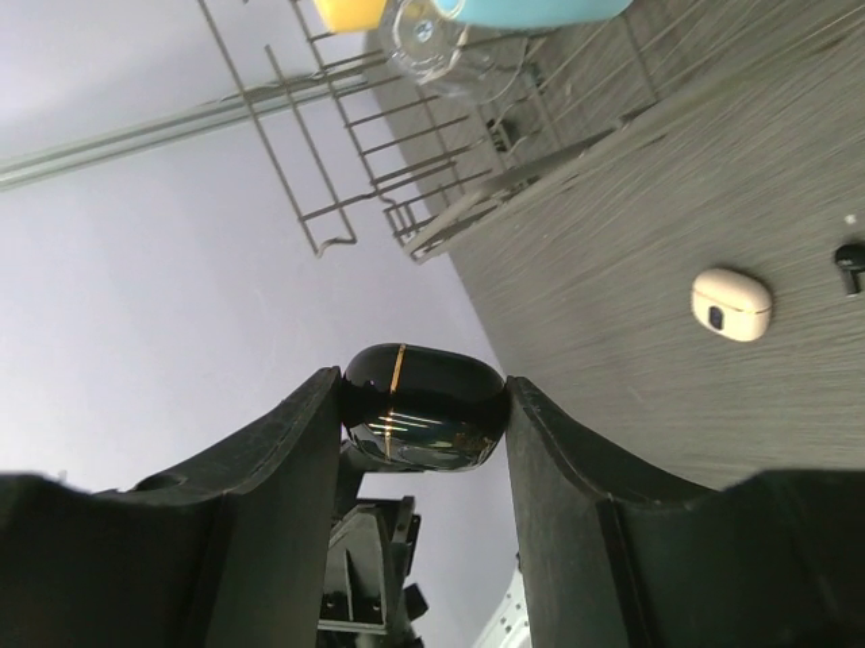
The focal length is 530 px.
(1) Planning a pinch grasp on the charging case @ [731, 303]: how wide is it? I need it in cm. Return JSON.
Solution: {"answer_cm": 5}
